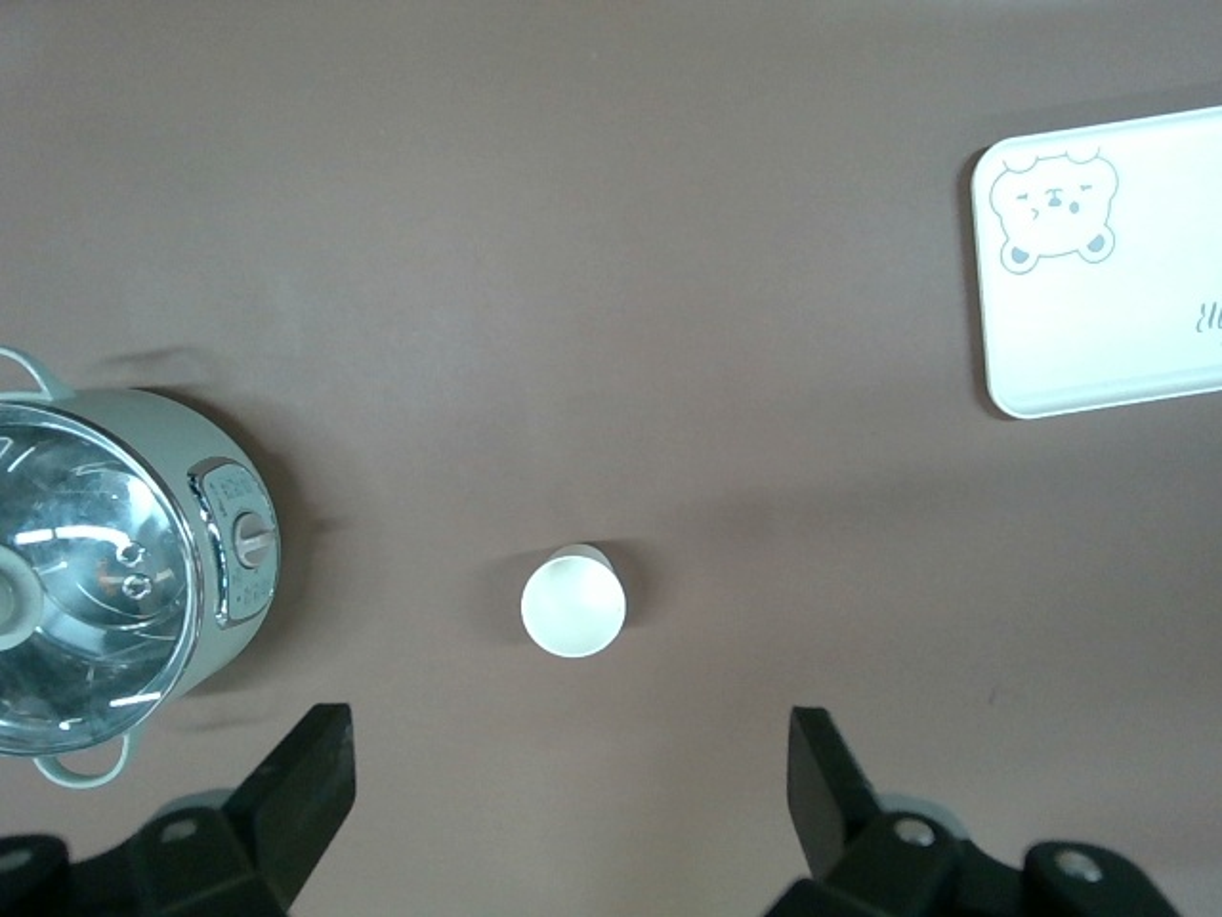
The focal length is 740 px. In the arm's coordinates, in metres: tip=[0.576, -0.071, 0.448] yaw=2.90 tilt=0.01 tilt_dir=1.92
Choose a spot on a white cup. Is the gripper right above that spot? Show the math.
White cup: at (575, 602)
Spot straight below the gripper: (601, 488)
Error right in the image ~ -0.019 m
Error up in the image ~ -0.073 m
Image right, in the arm's axes = (cos(yaw), sin(yaw)) = (cos(2.90), sin(2.90)) = (-0.971, 0.239)
Image up, in the arm's axes = (-sin(yaw), cos(yaw)) = (-0.239, -0.971)
Move = error right * image right + error up * image up = -0.019 * (-0.971, 0.239) + (-0.073) * (-0.239, -0.971) = (0.036, 0.066) m
New position = tip + move = (0.576, -0.071) + (0.036, 0.066) = (0.612, -0.005) m
Length of the move = sqrt(0.036**2 + 0.066**2) = 0.075 m
Lined up (within 0.02 m)? 0.075 >= 0.02, so no
